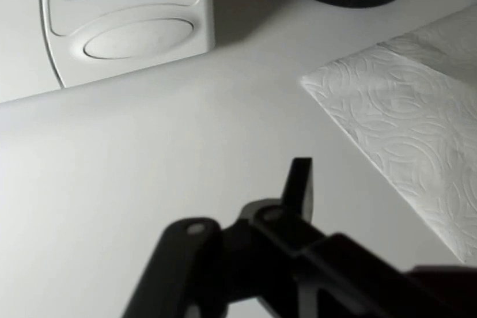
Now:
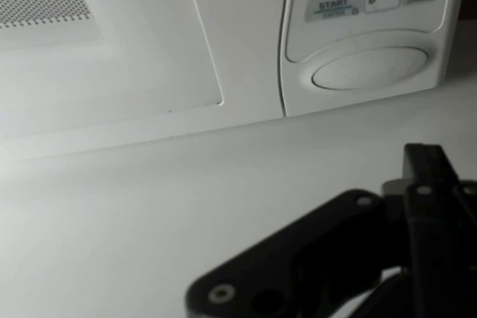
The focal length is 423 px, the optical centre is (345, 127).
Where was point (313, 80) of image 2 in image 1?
[85, 51]
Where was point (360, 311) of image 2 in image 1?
on the gripper
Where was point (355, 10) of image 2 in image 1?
out of view
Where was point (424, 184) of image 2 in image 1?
on the gripper
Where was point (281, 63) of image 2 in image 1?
[48, 37]
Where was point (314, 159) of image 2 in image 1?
[101, 124]
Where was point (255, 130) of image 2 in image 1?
[33, 105]
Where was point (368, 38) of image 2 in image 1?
[133, 12]
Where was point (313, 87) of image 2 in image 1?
[86, 58]
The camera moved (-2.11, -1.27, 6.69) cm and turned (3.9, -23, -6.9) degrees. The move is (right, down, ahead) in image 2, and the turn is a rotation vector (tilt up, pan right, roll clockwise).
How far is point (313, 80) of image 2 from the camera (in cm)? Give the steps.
In image 1: (85, 51)
Lens distortion: small
Without the rotation = (85, 51) rotated by (-3.9, 23, 6.9) degrees = (290, 72)
Disparity in x = 290 − 313 = -23 px
Pixels from centre = 290 − 345 = -55 px
Depth = (focal length × move right − pixels from centre × move ahead) ÷ disparity = (423 × (-2.11) − (-55) × 6.69) ÷ (-23) = (-892.53 − (-367.95)) ÷ (-23) = -524.58 ÷ (-23) = 22.8 cm
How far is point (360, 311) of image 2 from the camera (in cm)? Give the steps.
In image 1: it moves with the camera, so can't triangulate
Depth by eye ≈ 8.5 cm
